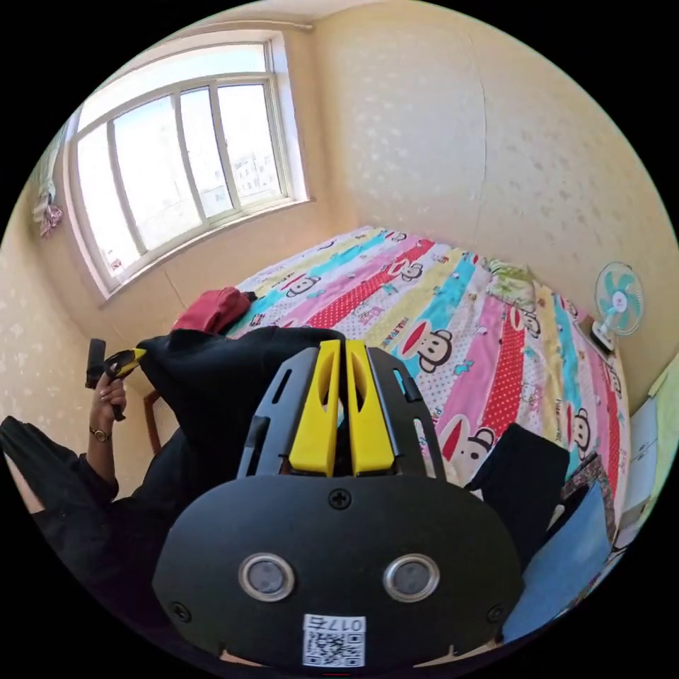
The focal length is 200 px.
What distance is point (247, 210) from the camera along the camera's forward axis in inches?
58.53

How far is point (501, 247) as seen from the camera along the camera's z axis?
1050mm

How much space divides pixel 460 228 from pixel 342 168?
1271 mm

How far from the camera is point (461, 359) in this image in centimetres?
67.3

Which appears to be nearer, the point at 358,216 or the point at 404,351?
the point at 404,351

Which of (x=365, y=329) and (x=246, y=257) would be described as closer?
(x=365, y=329)

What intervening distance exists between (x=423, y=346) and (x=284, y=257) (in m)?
1.621

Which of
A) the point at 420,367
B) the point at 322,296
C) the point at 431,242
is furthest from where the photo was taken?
the point at 431,242

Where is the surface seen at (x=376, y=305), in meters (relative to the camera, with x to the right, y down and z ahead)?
(0.166, -0.188, 0.909)

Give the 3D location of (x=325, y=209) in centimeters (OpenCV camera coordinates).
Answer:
(-16.6, -147.1, 184.3)

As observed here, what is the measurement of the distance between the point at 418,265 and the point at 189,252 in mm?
1698

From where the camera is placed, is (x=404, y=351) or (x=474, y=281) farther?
(x=474, y=281)

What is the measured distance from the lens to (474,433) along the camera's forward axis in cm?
48.7

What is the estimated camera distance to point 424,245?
135.6 centimetres

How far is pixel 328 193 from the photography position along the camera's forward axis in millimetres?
1767

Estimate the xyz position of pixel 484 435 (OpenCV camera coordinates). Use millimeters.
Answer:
(437, 271, 476)

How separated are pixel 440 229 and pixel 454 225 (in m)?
0.125

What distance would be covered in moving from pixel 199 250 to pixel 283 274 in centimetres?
81.1

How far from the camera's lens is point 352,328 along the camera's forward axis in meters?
0.823

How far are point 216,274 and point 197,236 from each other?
38.4cm

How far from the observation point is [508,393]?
21.38 inches

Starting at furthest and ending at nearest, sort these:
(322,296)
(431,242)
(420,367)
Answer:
(431,242)
(322,296)
(420,367)

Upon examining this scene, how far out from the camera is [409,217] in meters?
1.436
